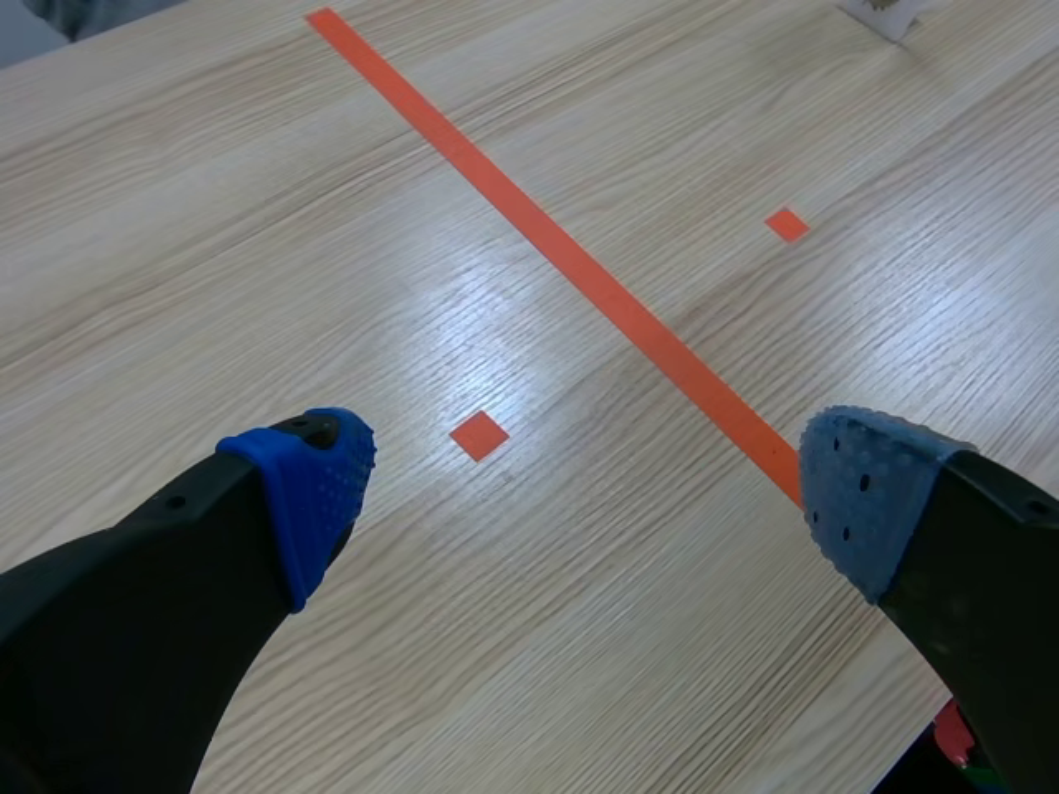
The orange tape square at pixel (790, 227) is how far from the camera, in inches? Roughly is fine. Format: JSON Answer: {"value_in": 14}
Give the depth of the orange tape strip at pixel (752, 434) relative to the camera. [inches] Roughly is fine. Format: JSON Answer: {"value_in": 12}
